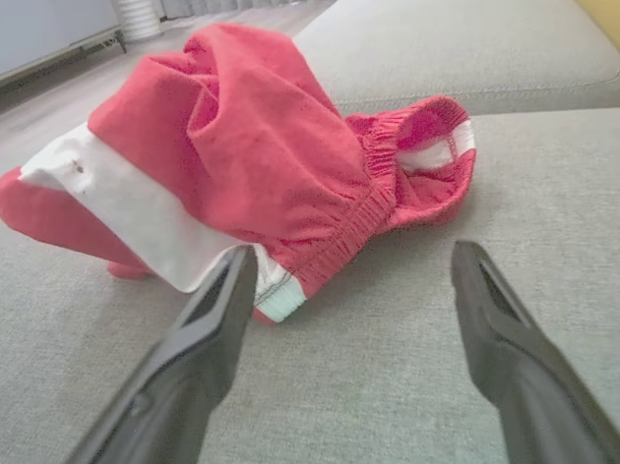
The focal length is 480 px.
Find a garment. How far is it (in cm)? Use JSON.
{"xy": [214, 162], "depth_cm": 19.7}
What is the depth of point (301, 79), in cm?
24.3
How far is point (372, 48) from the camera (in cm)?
69.2
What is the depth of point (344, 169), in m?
0.216
